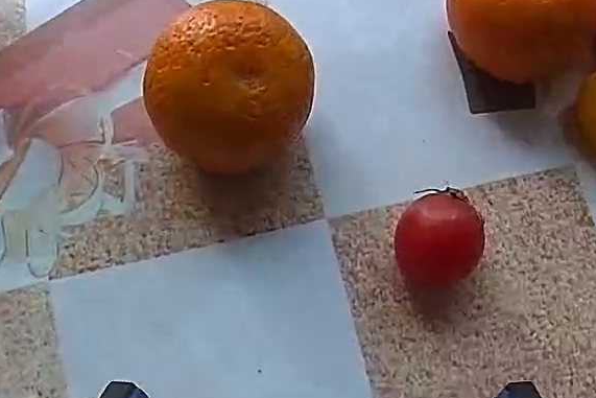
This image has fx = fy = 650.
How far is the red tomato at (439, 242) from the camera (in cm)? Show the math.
Real size ≈ 2.0 cm
Endpoints: (429, 194), (449, 286)
Size in the image = √((449 − 429)² + (286 − 194)²) = 94 px
Depth = focal length × real size ÷ size in the image = 650 × 2.0 ÷ 94 = 13.8 cm
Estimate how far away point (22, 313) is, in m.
0.136
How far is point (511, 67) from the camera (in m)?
0.146
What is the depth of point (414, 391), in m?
0.138
